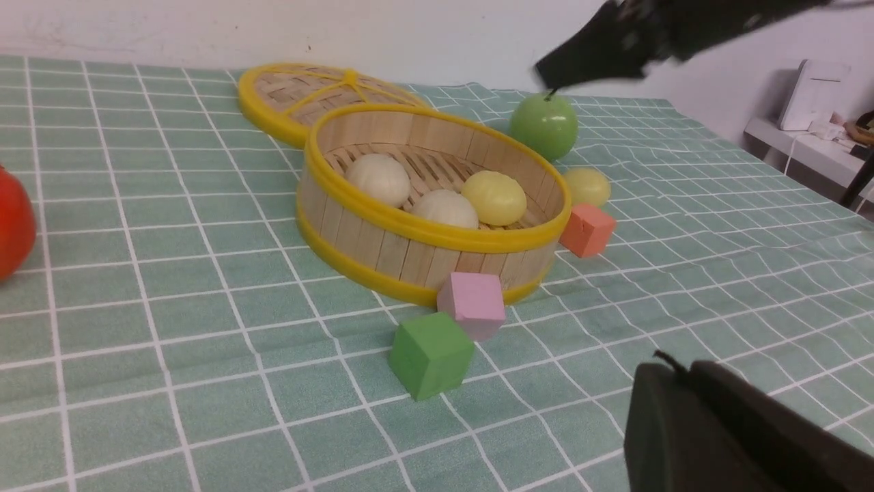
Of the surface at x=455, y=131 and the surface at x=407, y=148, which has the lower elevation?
The surface at x=407, y=148
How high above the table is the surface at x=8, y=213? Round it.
About 0.05 m
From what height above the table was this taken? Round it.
About 0.26 m
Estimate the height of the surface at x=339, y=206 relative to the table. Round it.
About 0.05 m
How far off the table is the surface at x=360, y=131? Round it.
About 0.04 m
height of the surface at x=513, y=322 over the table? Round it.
About 0.00 m
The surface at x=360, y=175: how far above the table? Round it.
About 0.05 m
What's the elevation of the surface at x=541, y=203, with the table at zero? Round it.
About 0.04 m
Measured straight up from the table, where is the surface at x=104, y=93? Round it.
About 0.00 m
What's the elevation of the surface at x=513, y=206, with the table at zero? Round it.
About 0.05 m
